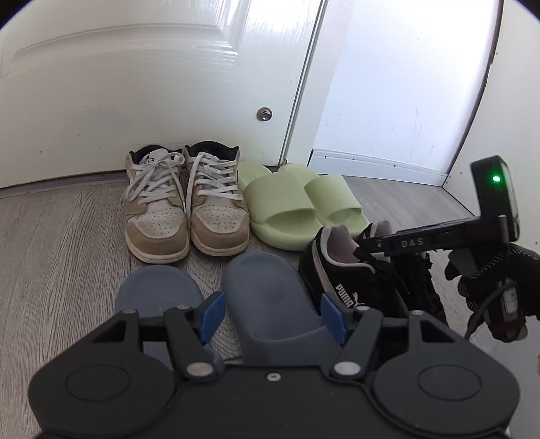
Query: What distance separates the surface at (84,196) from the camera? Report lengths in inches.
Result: 14.7 in
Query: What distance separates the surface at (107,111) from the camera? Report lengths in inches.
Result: 13.8 in
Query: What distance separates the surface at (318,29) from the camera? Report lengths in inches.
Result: 15.3 in
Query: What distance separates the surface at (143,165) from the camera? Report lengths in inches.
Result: 12.7 in
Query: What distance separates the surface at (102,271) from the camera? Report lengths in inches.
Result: 10.7 in
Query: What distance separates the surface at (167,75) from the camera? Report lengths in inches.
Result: 14.2 in
